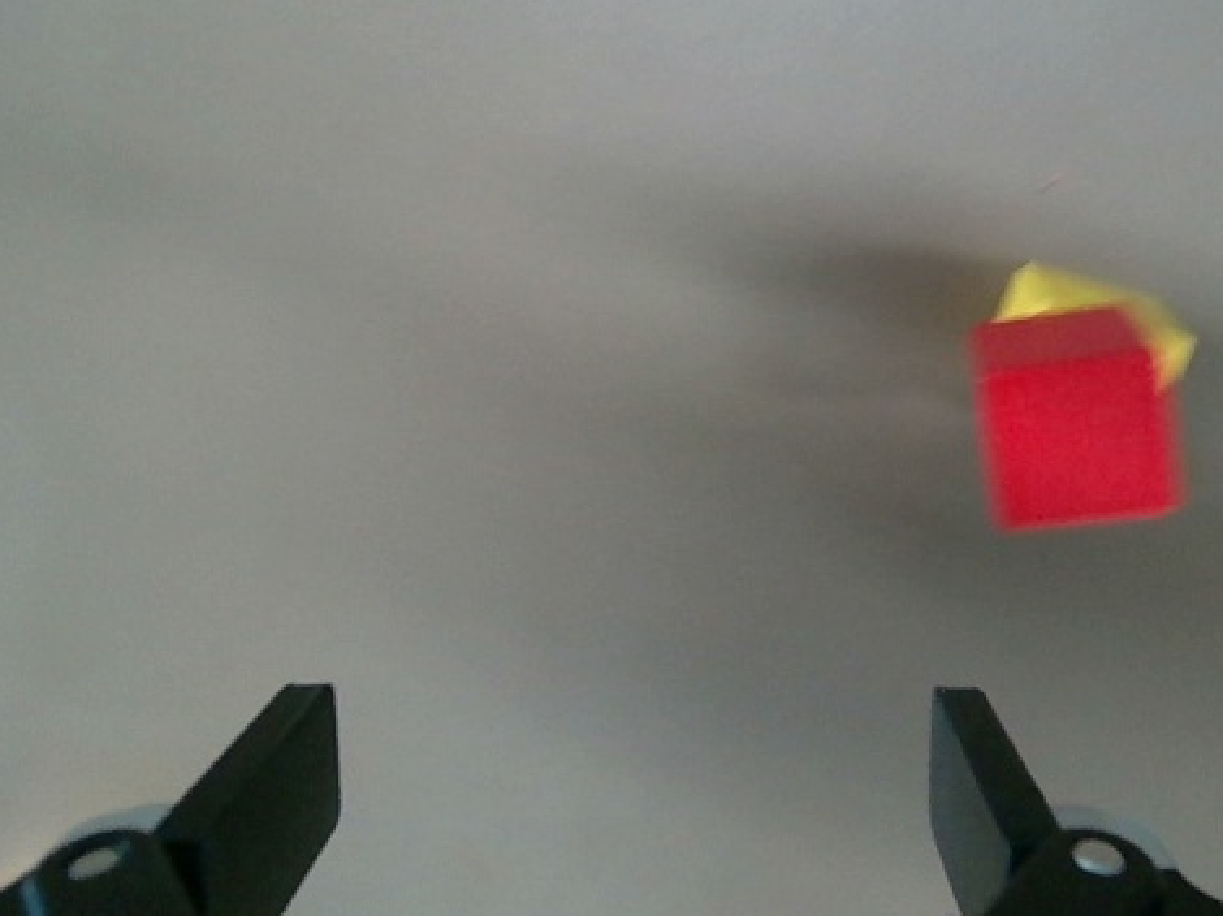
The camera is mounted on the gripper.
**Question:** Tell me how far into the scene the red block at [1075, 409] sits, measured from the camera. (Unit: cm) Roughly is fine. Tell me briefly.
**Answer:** The distance between the lens and the red block at [1075, 409] is 28 cm.

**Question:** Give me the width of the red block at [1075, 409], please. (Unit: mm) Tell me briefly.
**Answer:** Measured across, the red block at [1075, 409] comes to 52 mm.

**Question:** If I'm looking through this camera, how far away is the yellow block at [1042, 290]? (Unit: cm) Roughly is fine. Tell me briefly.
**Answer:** The z-distance from the camera to the yellow block at [1042, 290] is 35 cm.

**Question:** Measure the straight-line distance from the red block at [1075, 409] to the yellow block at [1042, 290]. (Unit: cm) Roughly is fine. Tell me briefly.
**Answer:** The distance from the red block at [1075, 409] to the yellow block at [1042, 290] is 8 cm.

